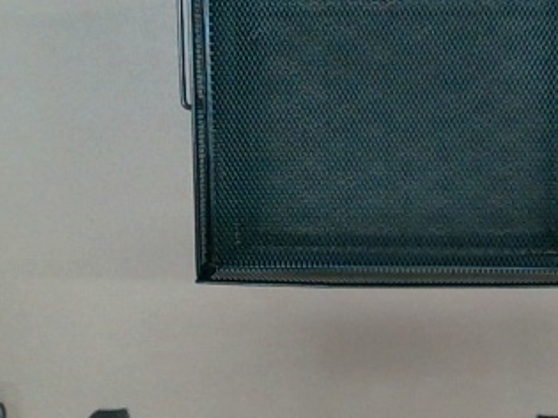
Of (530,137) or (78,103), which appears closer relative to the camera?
(530,137)

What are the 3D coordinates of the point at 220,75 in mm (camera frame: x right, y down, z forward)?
(-36, -84, 439)

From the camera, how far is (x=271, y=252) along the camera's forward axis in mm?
462

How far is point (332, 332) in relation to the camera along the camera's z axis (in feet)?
1.885

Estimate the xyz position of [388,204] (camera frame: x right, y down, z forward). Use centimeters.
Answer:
(8.9, -0.4, 54.7)

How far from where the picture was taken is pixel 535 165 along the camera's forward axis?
0.523 metres

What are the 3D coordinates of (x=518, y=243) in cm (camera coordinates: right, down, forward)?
(19.3, 2.8, 53.4)

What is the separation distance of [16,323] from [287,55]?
12.69 inches

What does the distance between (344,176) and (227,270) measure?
151 millimetres

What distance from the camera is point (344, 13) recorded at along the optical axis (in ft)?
1.743

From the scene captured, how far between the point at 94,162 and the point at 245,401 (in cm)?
23.5

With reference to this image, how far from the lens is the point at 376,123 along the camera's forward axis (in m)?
0.538

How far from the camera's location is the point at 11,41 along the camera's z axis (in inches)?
23.02

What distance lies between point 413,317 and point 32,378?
32.8 centimetres

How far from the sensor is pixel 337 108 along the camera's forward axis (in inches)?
21.33

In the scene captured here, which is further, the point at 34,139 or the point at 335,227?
the point at 34,139

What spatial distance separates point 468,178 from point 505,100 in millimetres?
68

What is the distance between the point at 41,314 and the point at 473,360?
1.196 ft

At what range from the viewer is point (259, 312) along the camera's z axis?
1.912 ft

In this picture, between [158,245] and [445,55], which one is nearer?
[445,55]

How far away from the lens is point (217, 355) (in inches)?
23.40
